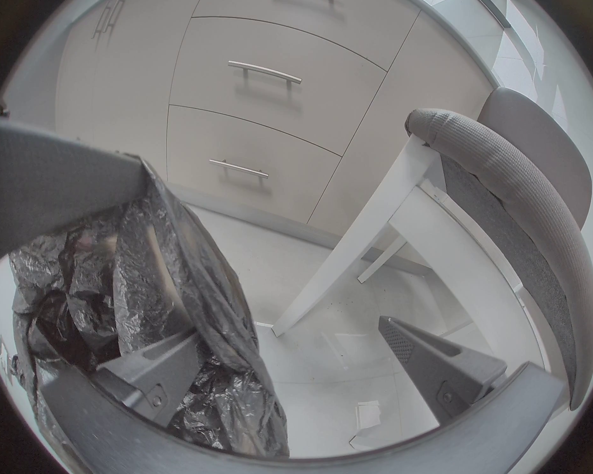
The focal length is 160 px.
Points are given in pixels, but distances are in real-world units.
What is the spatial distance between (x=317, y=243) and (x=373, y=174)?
0.336m

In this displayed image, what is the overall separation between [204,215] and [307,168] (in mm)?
384

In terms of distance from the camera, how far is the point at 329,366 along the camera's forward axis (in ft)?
1.079

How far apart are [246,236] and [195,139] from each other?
326mm

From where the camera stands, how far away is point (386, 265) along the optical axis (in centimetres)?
71.9

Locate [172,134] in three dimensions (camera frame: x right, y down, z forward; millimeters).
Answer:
(-322, -265, 318)

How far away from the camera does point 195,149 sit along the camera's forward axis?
13.86 inches

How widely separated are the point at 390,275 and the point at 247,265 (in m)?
0.622

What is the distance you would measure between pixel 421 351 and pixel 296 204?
44.0cm

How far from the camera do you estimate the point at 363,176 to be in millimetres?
395

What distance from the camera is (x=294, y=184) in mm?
420

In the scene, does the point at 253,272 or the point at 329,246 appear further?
the point at 329,246

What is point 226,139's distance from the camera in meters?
0.341

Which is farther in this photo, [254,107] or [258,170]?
[258,170]

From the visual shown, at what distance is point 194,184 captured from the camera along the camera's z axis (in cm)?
42.1

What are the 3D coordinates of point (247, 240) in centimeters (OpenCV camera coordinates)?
(-16.1, 1.1, 52.2)

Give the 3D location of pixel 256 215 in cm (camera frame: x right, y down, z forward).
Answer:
(-14.1, -7.6, 56.1)

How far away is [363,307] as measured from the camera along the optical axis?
49.6cm

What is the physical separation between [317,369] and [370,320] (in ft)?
0.822

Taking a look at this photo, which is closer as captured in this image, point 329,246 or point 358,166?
point 358,166

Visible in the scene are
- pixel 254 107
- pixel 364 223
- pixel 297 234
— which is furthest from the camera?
pixel 297 234

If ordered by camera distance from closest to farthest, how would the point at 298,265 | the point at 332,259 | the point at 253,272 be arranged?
the point at 332,259 → the point at 253,272 → the point at 298,265

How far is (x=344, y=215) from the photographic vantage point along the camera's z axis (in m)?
0.479
